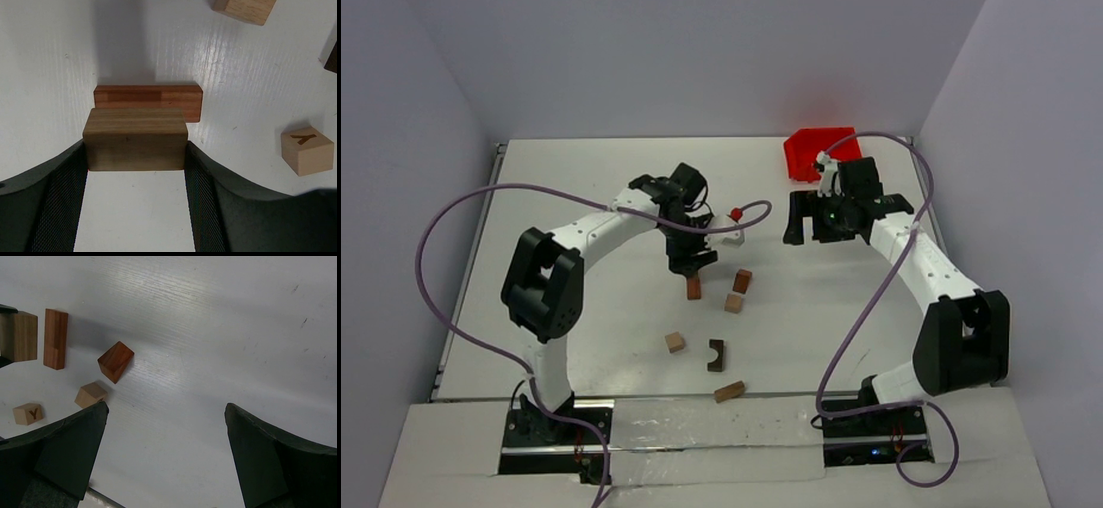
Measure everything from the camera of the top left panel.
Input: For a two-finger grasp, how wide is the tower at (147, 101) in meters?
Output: 0.058
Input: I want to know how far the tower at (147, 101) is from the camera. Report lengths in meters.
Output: 0.192
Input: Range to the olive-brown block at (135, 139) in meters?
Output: 0.130
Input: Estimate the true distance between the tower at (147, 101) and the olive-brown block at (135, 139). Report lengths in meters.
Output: 0.067
